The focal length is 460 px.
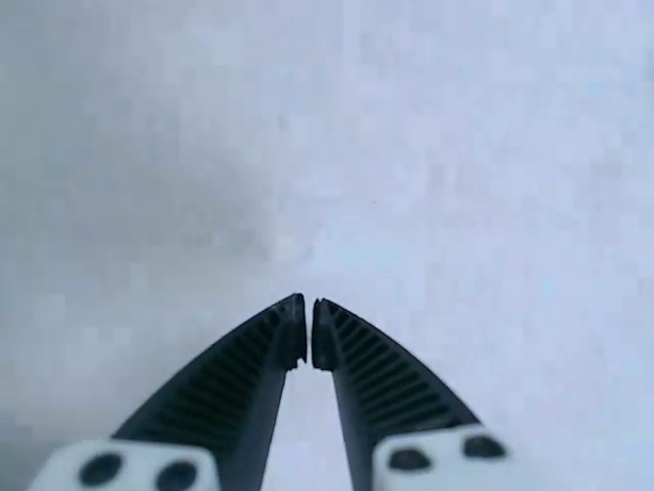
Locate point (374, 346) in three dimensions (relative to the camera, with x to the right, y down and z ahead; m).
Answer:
(0.012, 0.025, 0.108)

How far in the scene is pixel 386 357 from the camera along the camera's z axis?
10.3 cm

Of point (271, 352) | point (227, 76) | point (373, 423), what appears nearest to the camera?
point (373, 423)

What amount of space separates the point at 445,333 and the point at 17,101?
17.3cm

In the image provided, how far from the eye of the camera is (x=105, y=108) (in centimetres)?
16.0

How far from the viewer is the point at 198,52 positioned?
161 mm

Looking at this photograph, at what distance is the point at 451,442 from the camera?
3.06 inches

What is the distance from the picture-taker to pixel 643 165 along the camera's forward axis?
7.18 inches

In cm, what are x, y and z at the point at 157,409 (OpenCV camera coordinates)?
(-3.1, 3.2, 8.8)

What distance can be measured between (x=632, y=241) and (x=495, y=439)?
14.5 cm

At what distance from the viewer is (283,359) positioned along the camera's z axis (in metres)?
0.113

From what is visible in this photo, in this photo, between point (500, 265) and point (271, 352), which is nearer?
point (271, 352)

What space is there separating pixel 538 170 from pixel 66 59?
17.3cm

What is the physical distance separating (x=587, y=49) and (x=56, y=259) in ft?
0.683

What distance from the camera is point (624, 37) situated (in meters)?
0.177

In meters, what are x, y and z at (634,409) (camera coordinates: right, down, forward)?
(0.130, 0.071, 0.192)

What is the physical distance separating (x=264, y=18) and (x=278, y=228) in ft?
0.241

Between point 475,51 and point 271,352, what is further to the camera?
point 475,51

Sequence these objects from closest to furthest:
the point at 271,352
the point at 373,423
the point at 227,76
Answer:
the point at 373,423, the point at 271,352, the point at 227,76

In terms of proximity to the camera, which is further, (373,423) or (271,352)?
(271,352)

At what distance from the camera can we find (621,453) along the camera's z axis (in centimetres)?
19.4

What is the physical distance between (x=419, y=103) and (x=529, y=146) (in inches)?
1.81

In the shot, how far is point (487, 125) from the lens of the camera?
0.572 feet
